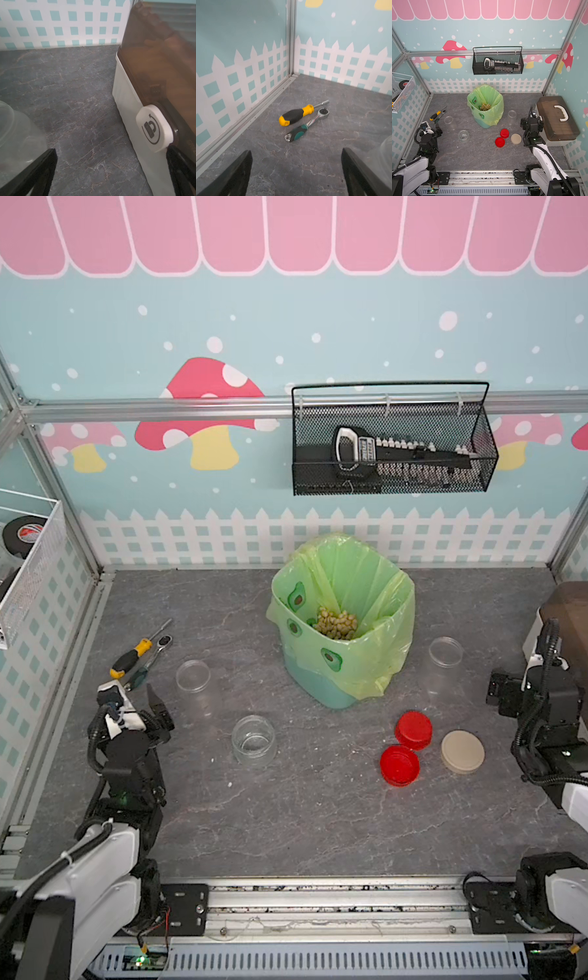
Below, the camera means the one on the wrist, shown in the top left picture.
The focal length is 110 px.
- I need the approach-axis distance from the fingertips to the toolbox near (192, 85). Roughly is fine.
- about 4cm
- How far is the toolbox near (192, 85) displaced sideways from the gripper fingers? Roughly is fine.
- right 8cm
